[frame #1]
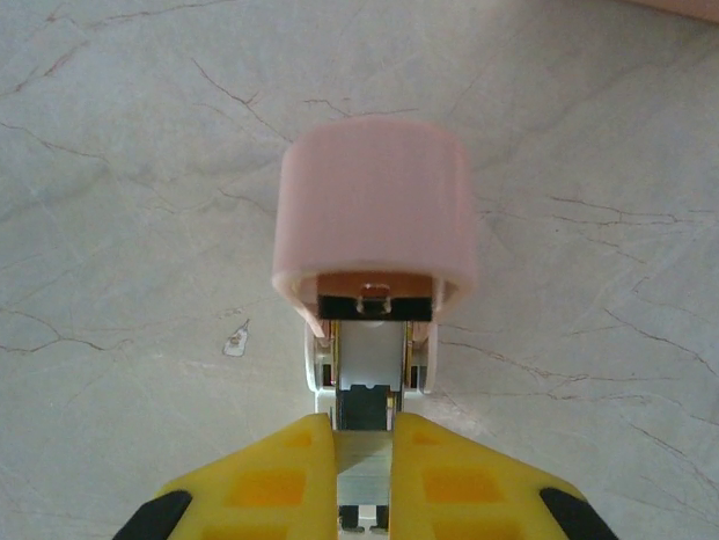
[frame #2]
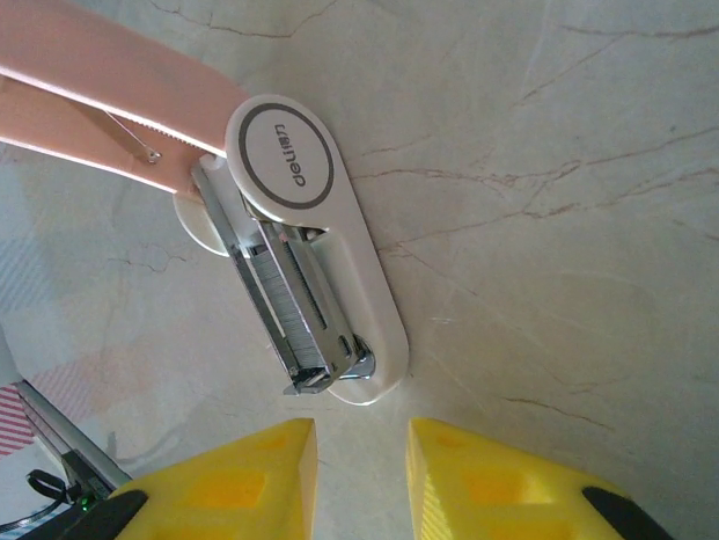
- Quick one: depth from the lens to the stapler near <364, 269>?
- 3.7 in
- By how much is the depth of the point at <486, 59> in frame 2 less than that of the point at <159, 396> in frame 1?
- 2.1 in
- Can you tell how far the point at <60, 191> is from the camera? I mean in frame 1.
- 4.4 in
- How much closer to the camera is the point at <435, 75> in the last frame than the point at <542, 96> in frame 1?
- 1.1 in
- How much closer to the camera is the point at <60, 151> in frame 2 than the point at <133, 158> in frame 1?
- 1.3 in
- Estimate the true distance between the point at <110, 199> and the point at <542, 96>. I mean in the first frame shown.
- 4.2 in
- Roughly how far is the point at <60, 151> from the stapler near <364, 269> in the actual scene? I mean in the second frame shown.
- 2.3 in
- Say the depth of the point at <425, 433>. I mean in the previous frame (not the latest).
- 3.2 in
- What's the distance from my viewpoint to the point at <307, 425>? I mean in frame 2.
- 3.3 in
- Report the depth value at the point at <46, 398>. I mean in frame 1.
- 4.9 in
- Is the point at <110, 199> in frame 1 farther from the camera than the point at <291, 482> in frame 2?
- Yes
